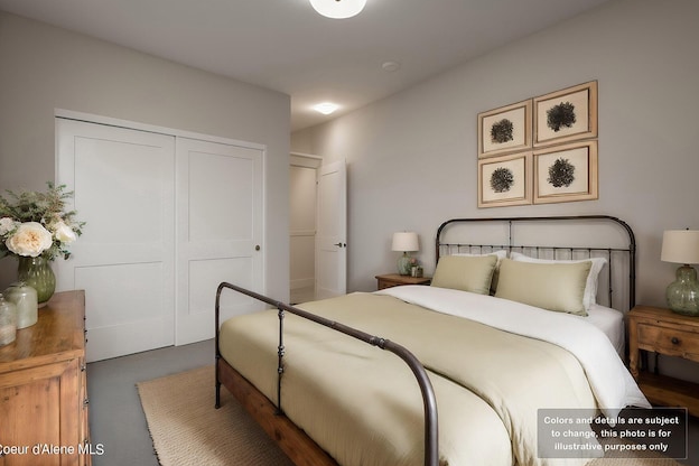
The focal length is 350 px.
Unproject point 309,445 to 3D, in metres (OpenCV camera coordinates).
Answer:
(-0.16, 0.83, 1.37)

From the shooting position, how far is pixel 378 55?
3.30 meters

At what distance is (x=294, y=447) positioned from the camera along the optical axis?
1448 mm

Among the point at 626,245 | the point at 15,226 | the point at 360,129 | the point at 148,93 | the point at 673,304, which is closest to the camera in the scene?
the point at 15,226

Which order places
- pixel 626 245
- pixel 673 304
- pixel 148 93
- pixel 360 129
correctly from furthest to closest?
1. pixel 360 129
2. pixel 148 93
3. pixel 626 245
4. pixel 673 304

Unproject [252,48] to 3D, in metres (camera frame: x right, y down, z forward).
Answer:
(-0.89, -1.69, 3.20)

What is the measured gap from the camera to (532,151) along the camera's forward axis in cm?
300

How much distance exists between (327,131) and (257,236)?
2.18m

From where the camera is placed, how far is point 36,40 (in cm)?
277

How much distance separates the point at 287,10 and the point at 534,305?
2.78 meters

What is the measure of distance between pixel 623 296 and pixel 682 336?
1.96 feet

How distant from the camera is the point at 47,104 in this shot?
2813mm

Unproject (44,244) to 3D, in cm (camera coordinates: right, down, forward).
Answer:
(-138, 5, 158)

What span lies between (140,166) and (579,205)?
3.84m

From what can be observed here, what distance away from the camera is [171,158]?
3.46 m

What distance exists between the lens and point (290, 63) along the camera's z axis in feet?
11.4

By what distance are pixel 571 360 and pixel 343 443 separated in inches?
44.5

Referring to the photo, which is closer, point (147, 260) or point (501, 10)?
point (501, 10)

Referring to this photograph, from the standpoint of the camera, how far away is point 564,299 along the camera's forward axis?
2243 millimetres

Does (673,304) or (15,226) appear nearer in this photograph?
(15,226)

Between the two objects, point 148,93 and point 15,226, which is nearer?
point 15,226

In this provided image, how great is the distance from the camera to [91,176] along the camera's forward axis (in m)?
3.04

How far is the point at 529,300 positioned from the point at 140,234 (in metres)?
3.36
